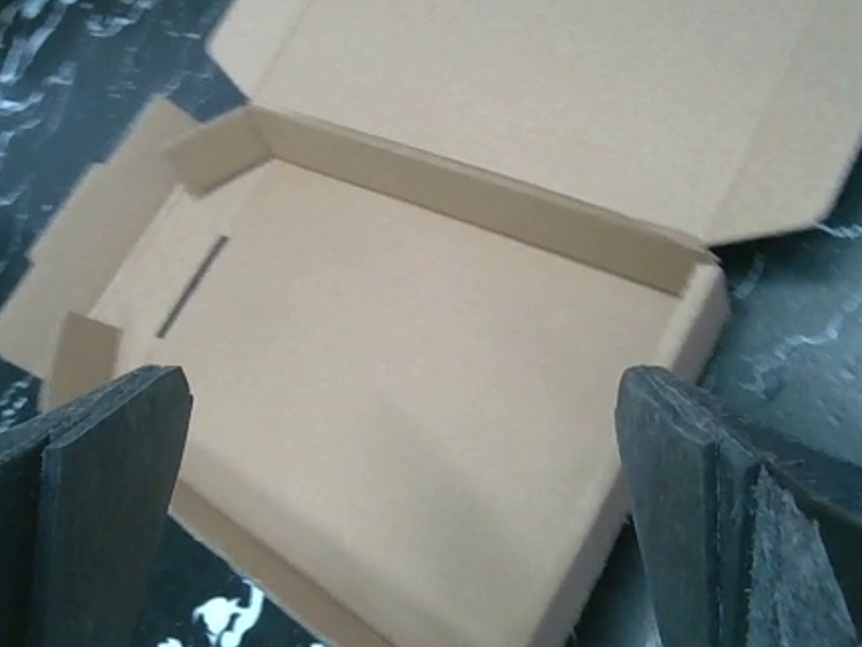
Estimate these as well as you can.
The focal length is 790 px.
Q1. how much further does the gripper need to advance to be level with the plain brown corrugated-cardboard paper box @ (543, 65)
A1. 13.0 centimetres

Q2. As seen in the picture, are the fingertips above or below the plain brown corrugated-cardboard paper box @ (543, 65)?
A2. below

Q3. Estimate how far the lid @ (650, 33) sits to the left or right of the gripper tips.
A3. right 7.2 centimetres

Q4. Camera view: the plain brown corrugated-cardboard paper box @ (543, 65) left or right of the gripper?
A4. right

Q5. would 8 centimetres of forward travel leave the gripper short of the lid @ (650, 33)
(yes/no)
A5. yes

